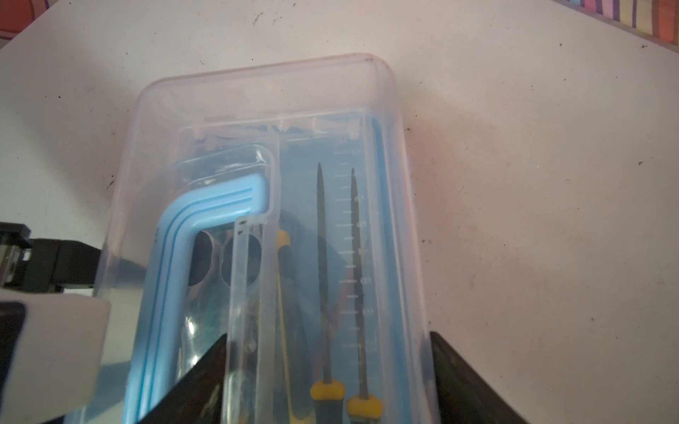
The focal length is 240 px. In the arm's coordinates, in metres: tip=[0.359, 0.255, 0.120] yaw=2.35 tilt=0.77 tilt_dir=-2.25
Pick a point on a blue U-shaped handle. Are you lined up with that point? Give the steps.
Blue U-shaped handle: at (154, 340)
Going straight down, the gripper lands at: (339, 315)
Offset right in the picture: about -0.062 m
Offset up in the picture: about 0.004 m
Picture right, in the arm's axes = (cos(yaw), sin(yaw)) = (cos(2.35), sin(2.35)) = (-0.703, 0.711)
Picture up, in the arm's axes = (-sin(yaw), cos(yaw)) = (-0.711, -0.703)
Move = offset right * picture right + offset up * picture up = -0.062 * (-0.703, 0.711) + 0.004 * (-0.711, -0.703) = (0.041, -0.047) m
Target = tip + move = (0.359, 0.255) + (0.041, -0.047) = (0.400, 0.208) m
Distance to move = sqrt(0.041^2 + (-0.047)^2) = 0.062 m
Lined up (within 0.02 m)? 0.062 >= 0.02, so no
